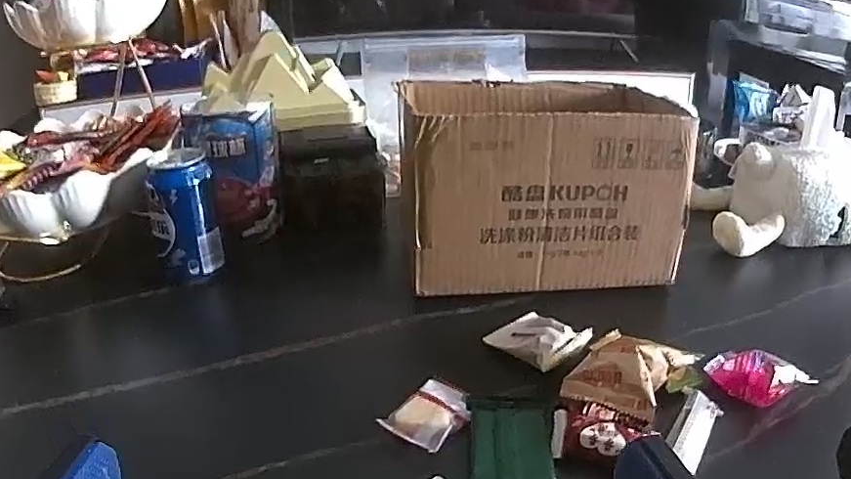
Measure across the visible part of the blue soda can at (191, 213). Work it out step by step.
Real span ≈ 5.7 cm
Edge pixels: (150, 220), (214, 210)
Span in pixels = √((214 - 150)² + (220 - 210)²) = 65 px
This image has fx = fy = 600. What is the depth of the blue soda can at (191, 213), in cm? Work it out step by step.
Depth = focal length × real span / span in pixels = 600 × 5.7 / 65 = 52.6 cm
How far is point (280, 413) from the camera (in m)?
0.377
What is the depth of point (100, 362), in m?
0.428
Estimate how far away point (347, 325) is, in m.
0.462
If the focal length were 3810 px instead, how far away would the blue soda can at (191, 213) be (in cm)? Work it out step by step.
Depth = focal length × real span / span in pixels = 3810 × 5.7 / 65 = 334.1 cm
